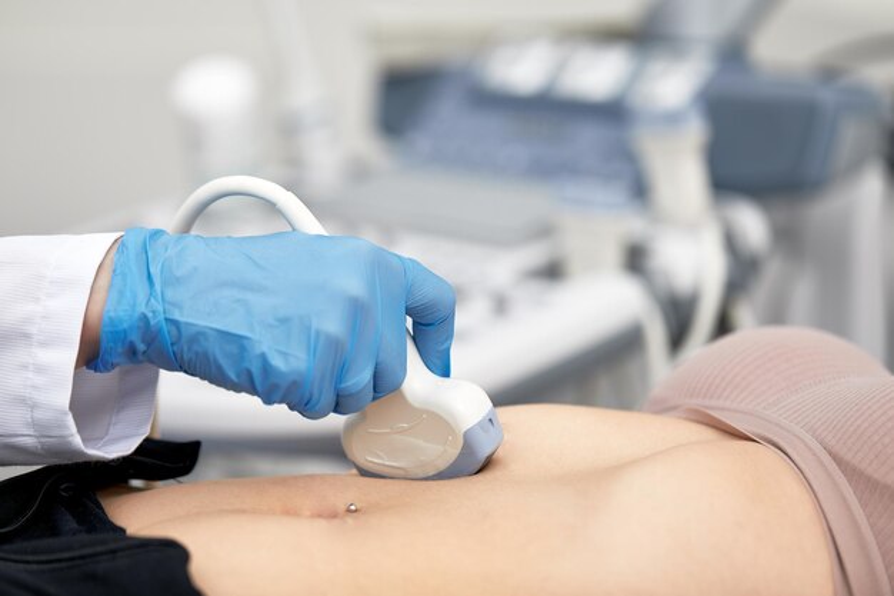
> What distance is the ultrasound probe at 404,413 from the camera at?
69.9 cm.
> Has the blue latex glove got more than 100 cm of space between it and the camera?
Nope.
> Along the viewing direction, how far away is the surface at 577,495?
67.8 cm.
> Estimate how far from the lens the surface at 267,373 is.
66.4 cm.
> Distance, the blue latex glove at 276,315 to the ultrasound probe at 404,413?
7.8 cm.
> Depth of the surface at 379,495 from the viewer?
69.8 cm.
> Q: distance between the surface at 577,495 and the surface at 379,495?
9.1 cm.
